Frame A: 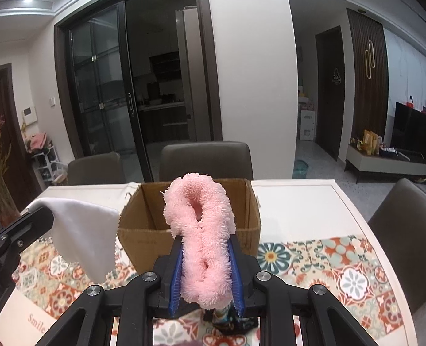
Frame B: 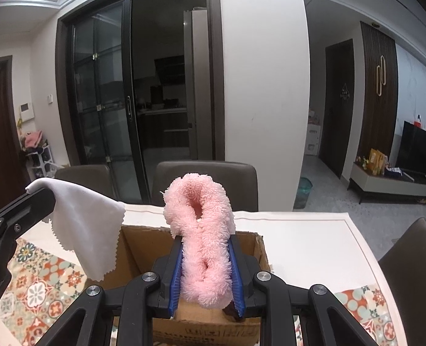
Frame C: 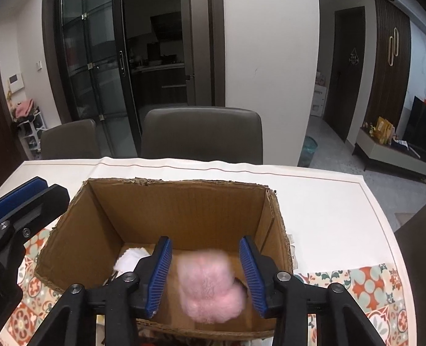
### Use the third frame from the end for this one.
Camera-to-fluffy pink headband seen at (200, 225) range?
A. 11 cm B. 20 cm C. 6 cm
A

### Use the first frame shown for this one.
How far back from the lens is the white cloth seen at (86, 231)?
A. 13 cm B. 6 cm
A

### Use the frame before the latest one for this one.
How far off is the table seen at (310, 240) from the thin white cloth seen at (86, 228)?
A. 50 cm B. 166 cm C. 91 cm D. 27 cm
A

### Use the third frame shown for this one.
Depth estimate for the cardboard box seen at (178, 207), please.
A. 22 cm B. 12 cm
A

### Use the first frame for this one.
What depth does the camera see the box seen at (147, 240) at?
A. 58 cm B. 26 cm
B

